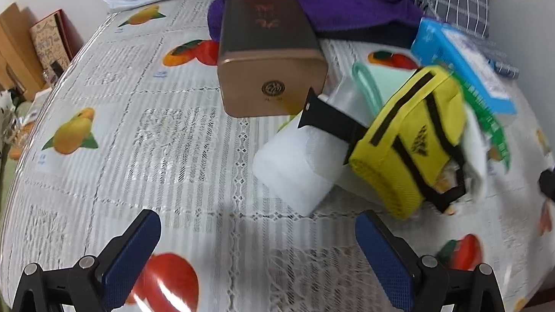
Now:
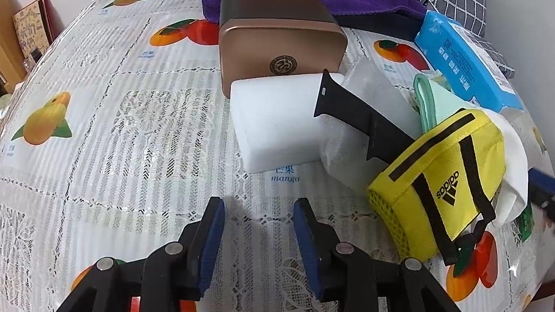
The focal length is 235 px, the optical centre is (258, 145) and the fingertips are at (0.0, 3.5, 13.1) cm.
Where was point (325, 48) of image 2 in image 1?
[309, 71]
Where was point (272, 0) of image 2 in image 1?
[262, 30]
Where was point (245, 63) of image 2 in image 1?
[240, 89]
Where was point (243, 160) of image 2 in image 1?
[240, 168]
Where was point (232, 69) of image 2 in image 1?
[229, 95]
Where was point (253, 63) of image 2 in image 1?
[247, 89]
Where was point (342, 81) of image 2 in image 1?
[327, 98]
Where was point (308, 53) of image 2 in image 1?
[295, 76]
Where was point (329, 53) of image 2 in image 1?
[313, 75]
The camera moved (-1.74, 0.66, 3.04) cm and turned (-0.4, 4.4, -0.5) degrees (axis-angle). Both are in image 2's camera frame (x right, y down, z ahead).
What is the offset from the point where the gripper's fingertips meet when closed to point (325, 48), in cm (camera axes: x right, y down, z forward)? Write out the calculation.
Match in image 1: (309, 71)
Lens distortion: too large to triangulate
Depth ≈ 13.9 cm
Right of the camera ≈ 4.3 cm
Down from the camera ≈ -6.3 cm
From the fingertips = (right, down, depth) − fingertips = (4.3, -6.3, 13.9) − (0.0, 3.5, 13.1) = (4.3, -9.8, 0.8) cm
Would closing now pinch that exact spot? no
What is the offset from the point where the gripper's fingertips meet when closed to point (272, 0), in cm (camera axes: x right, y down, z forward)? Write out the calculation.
Match in image 1: (262, 30)
Lens distortion: too large to triangulate
Depth ≈ 13.8 cm
Right of the camera ≈ 0.9 cm
Down from the camera ≈ -9.8 cm
From the fingertips = (right, down, depth) − fingertips = (0.9, -9.8, 13.8) − (0.0, 3.5, 13.1) = (0.9, -13.3, 0.7) cm
Would closing now pinch that exact spot? no
